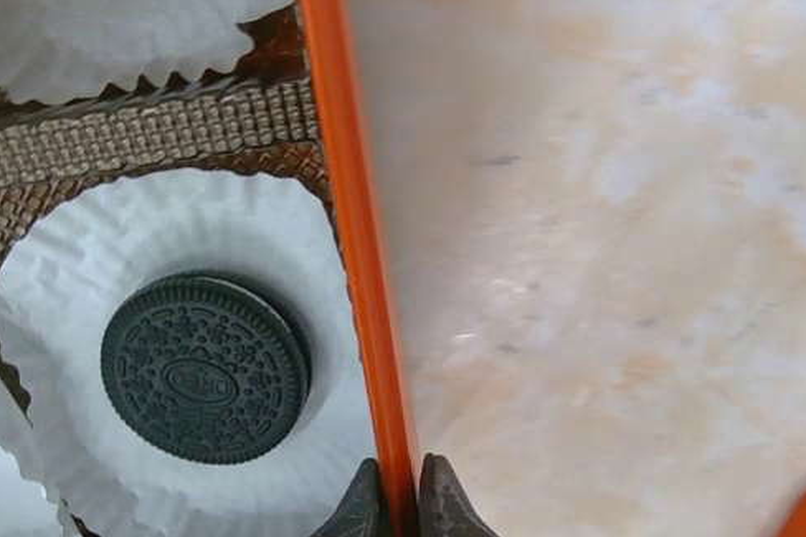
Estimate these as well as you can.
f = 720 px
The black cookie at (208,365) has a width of 45mm.
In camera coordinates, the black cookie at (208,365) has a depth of 158mm.
